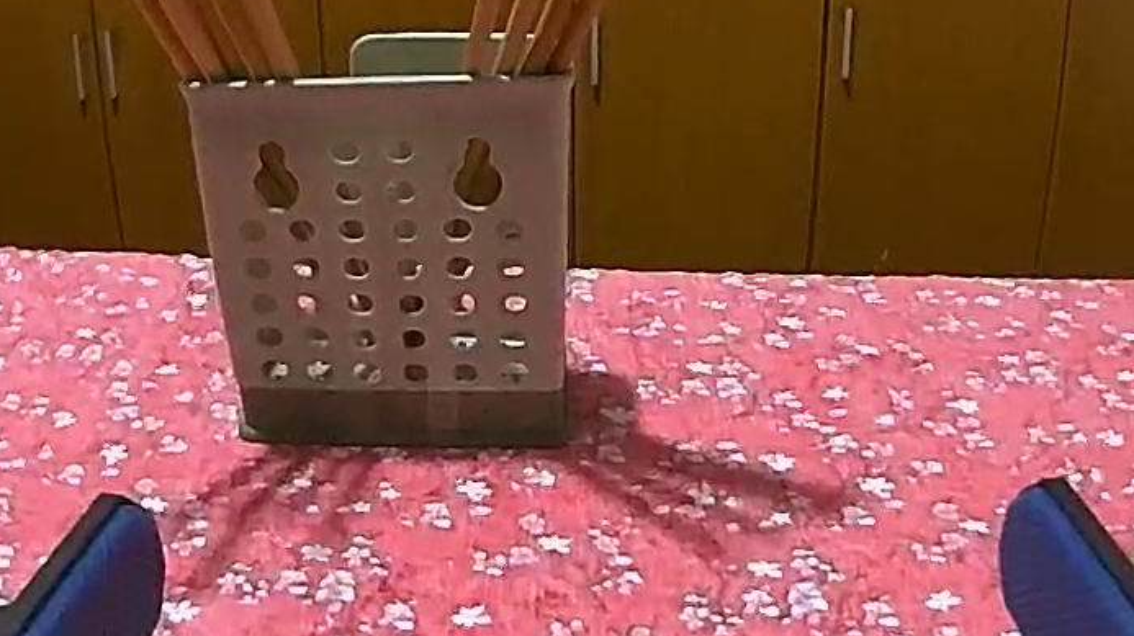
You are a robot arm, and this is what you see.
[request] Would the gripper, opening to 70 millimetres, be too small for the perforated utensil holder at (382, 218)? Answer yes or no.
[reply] Yes
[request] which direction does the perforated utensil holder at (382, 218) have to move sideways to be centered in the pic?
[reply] Right
